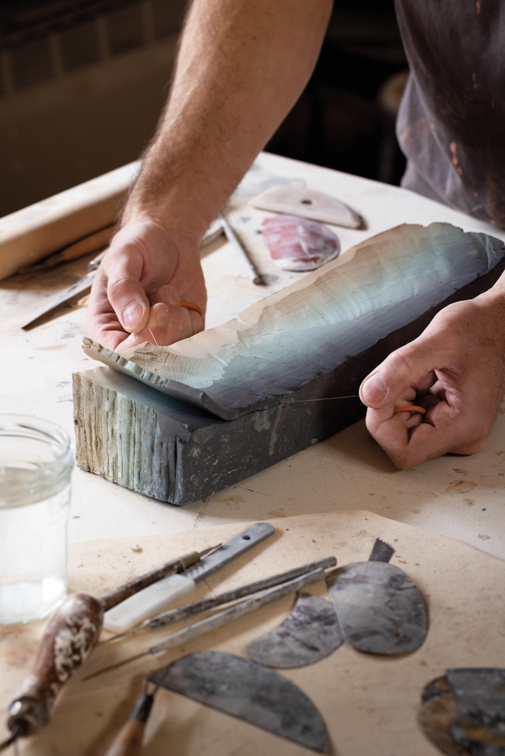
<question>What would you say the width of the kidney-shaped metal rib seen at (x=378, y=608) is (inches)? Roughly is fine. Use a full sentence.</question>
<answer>In reality, the kidney-shaped metal rib seen at (x=378, y=608) is 2 inches wide.</answer>
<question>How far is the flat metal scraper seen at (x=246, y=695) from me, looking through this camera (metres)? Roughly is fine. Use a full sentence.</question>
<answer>Seen from the camera, the flat metal scraper seen at (x=246, y=695) lies at a depth of 0.59 metres.</answer>
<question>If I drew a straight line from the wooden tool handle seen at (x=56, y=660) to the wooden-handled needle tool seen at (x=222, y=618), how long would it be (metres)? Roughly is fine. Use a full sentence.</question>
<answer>Between the wooden tool handle seen at (x=56, y=660) and the wooden-handled needle tool seen at (x=222, y=618), the distance is 0.10 metres.</answer>
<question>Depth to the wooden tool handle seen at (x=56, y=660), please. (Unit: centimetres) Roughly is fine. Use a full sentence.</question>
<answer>From where the picture was taken, the wooden tool handle seen at (x=56, y=660) is about 58 centimetres away.</answer>
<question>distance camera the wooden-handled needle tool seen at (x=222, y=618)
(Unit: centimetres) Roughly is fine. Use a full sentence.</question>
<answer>The range from the camera to the wooden-handled needle tool seen at (x=222, y=618) is 63 centimetres.</answer>
